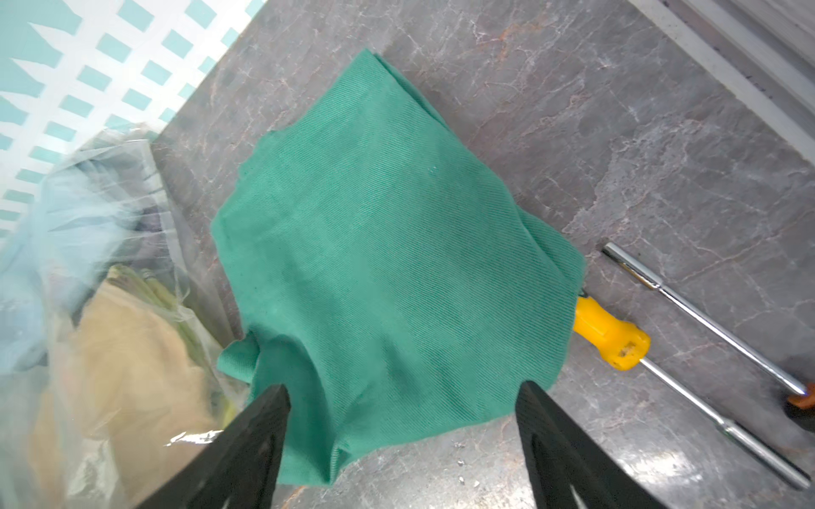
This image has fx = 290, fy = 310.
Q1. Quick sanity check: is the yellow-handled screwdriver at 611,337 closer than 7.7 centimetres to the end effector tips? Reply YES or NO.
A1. NO.

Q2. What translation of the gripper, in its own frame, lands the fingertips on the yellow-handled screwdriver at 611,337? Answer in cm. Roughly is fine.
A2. right by 12 / down by 3 / forward by 6

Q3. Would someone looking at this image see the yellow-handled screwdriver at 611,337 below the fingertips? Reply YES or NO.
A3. NO.

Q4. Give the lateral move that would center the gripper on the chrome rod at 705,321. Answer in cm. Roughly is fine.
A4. right by 17

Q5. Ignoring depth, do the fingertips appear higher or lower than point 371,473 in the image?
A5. Higher.

